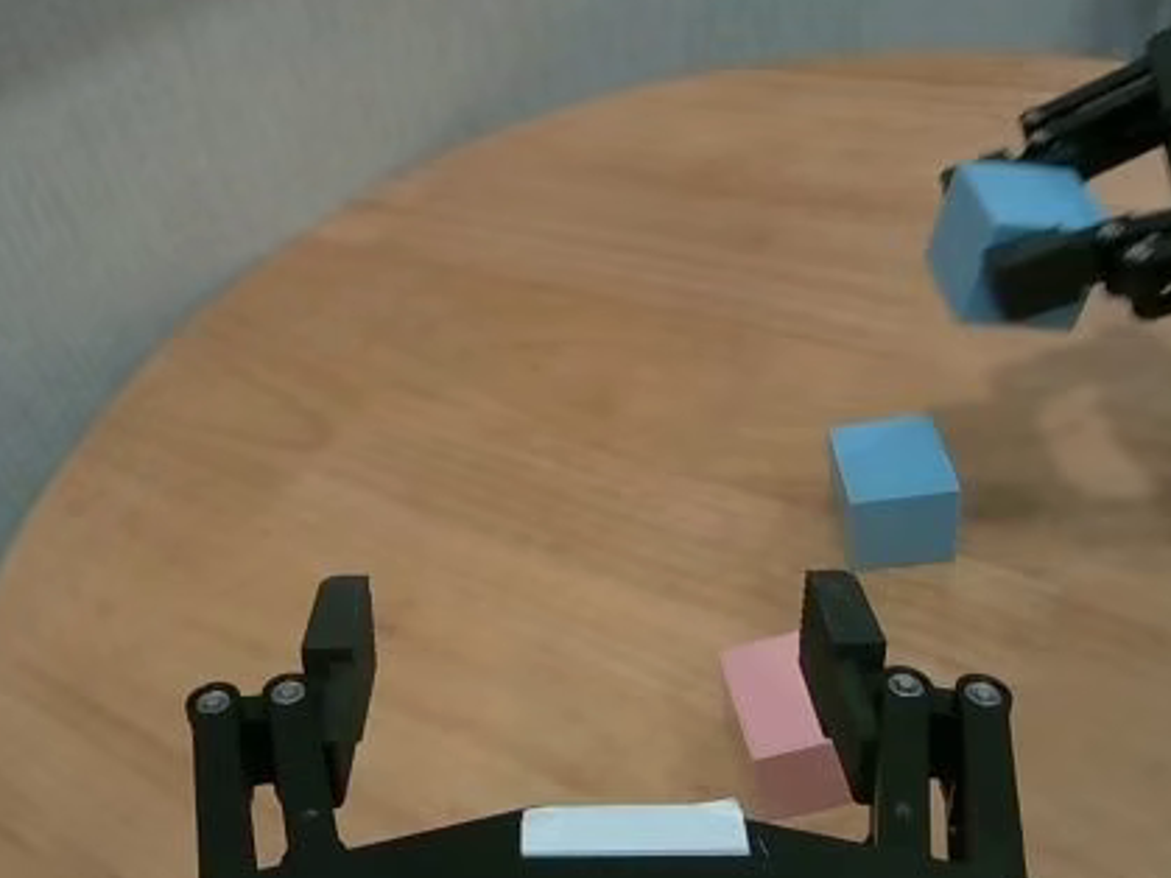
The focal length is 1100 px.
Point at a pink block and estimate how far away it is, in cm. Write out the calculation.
Position in the image: (800, 781)
Edges: (765, 642), (805, 811)
Size in the image = sqrt((805 - 765)^2 + (811 - 642)^2) = 174 px
Real size ≈ 3.9 cm
Distance = focal length * real size / size in the image = 1100 * 3.9 / 174 = 24.7 cm
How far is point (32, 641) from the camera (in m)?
0.35
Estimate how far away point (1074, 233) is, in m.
0.25
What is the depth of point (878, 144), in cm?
48.4
